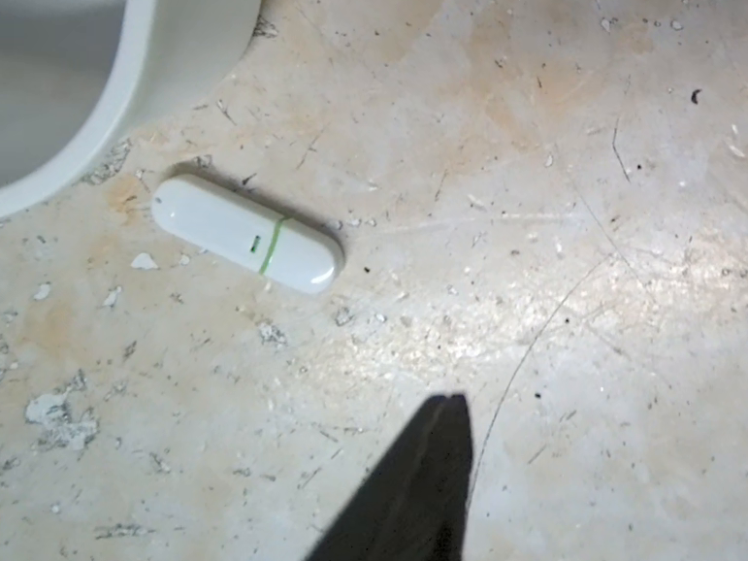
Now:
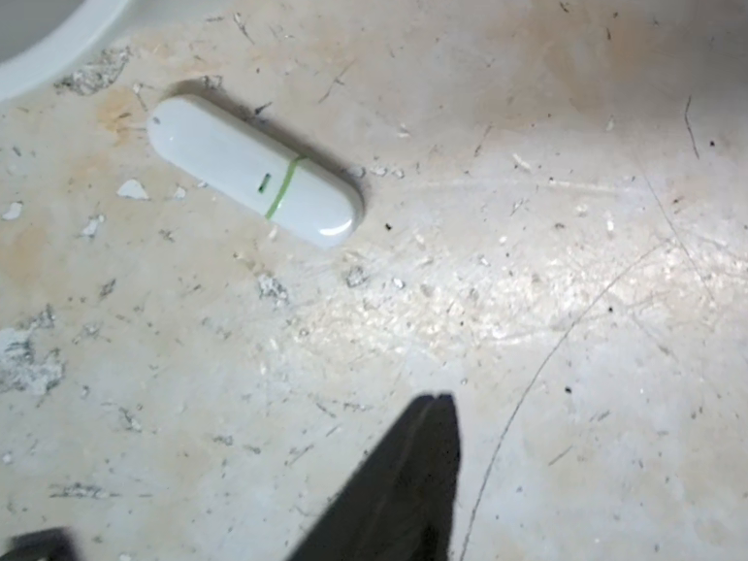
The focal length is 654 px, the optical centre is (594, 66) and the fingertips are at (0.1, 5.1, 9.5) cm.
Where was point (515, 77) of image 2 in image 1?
[463, 128]
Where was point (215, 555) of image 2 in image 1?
out of view
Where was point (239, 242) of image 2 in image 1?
[239, 296]
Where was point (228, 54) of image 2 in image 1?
[215, 136]
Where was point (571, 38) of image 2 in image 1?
[508, 89]
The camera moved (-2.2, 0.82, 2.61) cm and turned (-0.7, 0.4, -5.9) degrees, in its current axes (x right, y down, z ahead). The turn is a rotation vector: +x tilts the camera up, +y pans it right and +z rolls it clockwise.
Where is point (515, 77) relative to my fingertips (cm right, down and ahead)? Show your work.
Match in image 1: (463, 128)
Lens distortion: small
Corrected for the turn = (463, 128) rotated by (0.7, -0.4, 5.9) degrees = (453, 106)
Disparity in x = 453 - 515 = -62 px
Pixels from centre = 453 - 594 = -141 px
Depth = (focal length * move right - pixels from centre * move ahead) / disparity = (654 * (-2.2) - (-141) * 2.61) / (-62) = (-1438.8 - (-368.01)) / (-62) = -1070.79 / (-62) = 17.3 cm
Right of the camera = (x - centre x) * depth / focal length = (515 - 594) * 17.3 / 654 = -2.1 cm
Down from the camera = (y - centre y) * depth / focal length = (77 - 66) * 17.3 / 654 = 0.3 cm
Offset = (right, down, depth) - fingertips = (-2.1, 0.3, 17.3) - (0.1, 5.1, 9.5) = (-2.2, -4.8, 7.8) cm
If I closed now, would that point be between the fingertips? no
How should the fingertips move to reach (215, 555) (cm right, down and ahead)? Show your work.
Match in image 1: out of view, so can't triangulate
Depth: about 19.3 cm
Right of the camera: about -11.2 cm
Down from the camera: about 13.5 cm
Offset = (right, down, depth) - fingertips = (-11.2, 13.5, 19.3) - (0.1, 5.1, 9.5) = (-11.3, 8.4, 9.8) cm
If I closed now, would that point be between the fingertips? no
